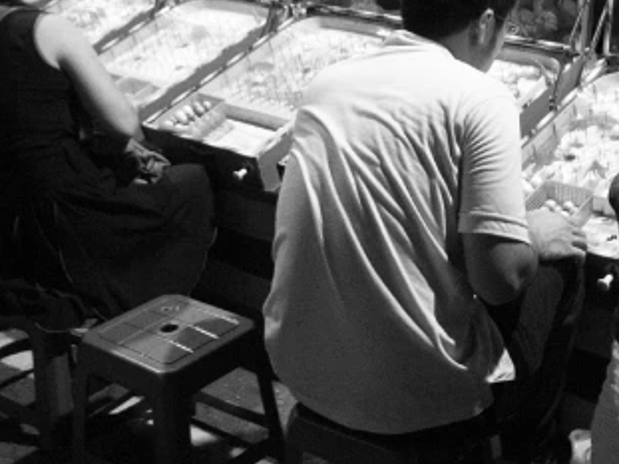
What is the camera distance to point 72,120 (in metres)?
2.88

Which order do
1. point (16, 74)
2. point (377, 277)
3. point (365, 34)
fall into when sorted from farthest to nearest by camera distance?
point (365, 34), point (16, 74), point (377, 277)

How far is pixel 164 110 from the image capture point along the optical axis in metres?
3.34

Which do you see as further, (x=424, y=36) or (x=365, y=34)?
(x=365, y=34)

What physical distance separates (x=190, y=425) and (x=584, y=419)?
0.95 metres

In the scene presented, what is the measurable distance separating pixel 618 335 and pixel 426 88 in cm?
56

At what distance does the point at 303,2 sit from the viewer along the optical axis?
3514 millimetres

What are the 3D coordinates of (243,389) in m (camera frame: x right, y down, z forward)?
(-0.19, 0.44, 3.34)

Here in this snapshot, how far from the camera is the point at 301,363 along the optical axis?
2271 millimetres

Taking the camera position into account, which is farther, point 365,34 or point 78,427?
point 365,34

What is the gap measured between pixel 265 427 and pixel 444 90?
3.98ft

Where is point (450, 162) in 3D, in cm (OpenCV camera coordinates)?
(25, -13, 208)

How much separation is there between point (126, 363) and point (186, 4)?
1577mm

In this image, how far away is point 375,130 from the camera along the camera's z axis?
2083mm

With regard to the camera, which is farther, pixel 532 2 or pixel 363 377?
pixel 532 2

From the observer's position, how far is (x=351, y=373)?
2.21 metres

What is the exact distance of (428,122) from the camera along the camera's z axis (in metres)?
2.06

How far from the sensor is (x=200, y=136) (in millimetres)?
3208

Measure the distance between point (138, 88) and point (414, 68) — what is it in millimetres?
1542

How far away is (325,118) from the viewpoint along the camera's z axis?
2146mm

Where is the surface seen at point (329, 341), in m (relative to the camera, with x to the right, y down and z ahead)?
(0.04, 0.20, 2.21)

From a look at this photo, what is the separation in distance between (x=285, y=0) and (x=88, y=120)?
88cm

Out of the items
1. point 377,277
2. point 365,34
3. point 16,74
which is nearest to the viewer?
point 377,277
